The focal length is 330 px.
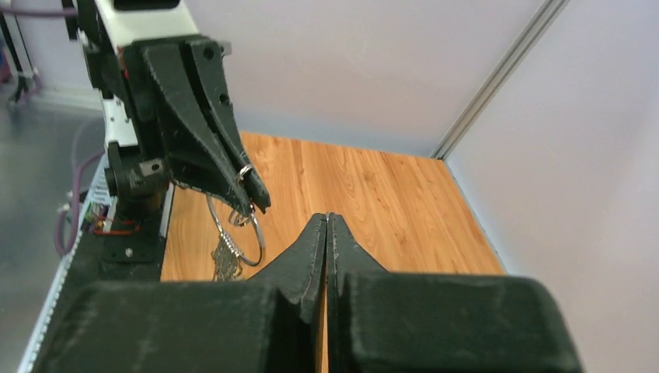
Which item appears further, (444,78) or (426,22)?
(444,78)

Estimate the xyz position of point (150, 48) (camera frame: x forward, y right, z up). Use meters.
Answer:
(0.204, -0.108, 0.084)

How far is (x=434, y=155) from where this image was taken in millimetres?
1020

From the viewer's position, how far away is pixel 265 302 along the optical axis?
1.39 inches

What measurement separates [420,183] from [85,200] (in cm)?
72.8

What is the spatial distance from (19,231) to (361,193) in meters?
0.607

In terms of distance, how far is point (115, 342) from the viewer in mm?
31

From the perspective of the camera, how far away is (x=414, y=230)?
74.9cm

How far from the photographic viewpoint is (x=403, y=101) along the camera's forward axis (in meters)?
0.862

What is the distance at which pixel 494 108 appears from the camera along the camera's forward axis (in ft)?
2.814

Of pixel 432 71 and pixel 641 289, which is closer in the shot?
pixel 641 289

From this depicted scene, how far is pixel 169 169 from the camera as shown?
0.827ft

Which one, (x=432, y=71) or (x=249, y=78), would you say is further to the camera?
(x=432, y=71)

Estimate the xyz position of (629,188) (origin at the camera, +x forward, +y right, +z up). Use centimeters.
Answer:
(57.2, 52.7, -0.7)

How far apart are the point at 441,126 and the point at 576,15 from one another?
375 millimetres

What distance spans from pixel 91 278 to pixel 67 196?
0.162 metres

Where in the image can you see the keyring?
(242,234)

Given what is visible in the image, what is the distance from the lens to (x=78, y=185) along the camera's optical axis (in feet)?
1.824
